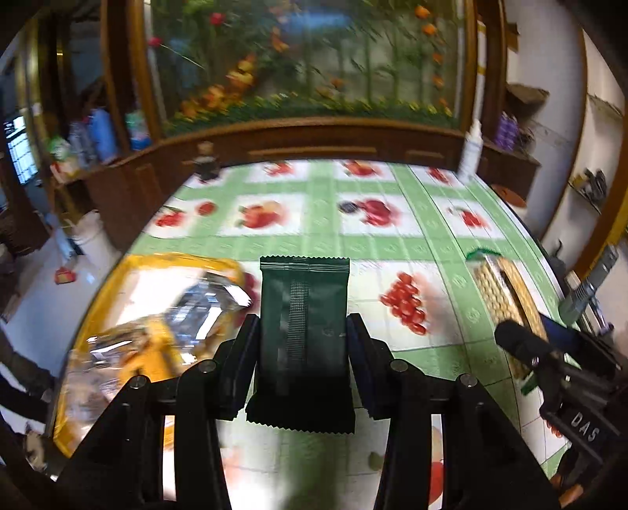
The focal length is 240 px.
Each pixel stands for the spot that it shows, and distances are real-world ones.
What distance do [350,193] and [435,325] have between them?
308 mm

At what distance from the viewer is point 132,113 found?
97.9cm

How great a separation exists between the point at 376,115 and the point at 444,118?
420 millimetres

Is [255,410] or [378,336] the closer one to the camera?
[255,410]

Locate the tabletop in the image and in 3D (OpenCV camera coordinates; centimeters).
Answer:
(432, 235), at (21.9, -3.6, 36.6)

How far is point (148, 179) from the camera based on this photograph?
1202 millimetres

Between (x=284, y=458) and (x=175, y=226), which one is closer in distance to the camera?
(x=284, y=458)

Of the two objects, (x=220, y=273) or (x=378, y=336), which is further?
(x=220, y=273)

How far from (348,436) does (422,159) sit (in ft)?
4.600

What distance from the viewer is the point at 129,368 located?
175 millimetres

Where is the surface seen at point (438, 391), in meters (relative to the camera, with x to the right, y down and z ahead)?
(0.047, 0.047, 0.065)

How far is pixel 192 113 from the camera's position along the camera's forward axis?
1.076 metres

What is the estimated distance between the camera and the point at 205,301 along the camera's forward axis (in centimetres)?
22.4

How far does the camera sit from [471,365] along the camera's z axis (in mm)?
202

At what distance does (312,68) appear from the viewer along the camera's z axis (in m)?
0.957

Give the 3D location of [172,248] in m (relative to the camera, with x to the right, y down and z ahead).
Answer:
(-0.222, -0.015, 0.374)

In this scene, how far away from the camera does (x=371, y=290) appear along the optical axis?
0.959 ft

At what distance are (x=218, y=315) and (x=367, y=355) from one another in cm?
17.3
